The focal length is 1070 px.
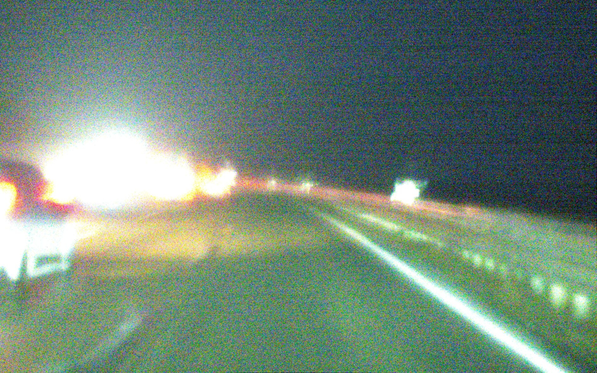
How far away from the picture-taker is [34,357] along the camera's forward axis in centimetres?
912

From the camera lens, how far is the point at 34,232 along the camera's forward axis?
13026 millimetres

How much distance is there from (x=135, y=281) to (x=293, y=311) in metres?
3.86

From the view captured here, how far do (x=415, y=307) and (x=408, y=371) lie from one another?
3989mm

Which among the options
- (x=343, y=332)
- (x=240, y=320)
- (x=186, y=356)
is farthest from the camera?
(x=240, y=320)

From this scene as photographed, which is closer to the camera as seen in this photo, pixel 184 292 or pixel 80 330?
pixel 80 330

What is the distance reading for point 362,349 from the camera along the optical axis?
9.70 meters

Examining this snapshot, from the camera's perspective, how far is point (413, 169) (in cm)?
2556

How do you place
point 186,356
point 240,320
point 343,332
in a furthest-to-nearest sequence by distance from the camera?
point 240,320 → point 343,332 → point 186,356

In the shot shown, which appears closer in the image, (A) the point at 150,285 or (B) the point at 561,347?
(B) the point at 561,347

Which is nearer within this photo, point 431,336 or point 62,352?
point 62,352

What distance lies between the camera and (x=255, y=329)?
426 inches

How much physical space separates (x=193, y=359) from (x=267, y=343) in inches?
36.8

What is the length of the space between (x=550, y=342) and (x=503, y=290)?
130 inches

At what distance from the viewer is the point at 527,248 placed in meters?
13.6

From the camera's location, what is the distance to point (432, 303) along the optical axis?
521 inches

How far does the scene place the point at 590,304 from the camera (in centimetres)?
1156

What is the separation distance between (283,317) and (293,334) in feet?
5.00

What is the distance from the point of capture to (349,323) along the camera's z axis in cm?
1117

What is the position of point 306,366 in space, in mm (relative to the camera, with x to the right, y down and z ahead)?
(82, 1459, 8523)

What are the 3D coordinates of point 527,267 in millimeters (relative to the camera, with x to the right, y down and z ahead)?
(2947, 1074, 13569)

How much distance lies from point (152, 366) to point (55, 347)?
1.43 m

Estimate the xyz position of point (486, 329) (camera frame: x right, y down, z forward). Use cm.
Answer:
(203, 156, 1137)
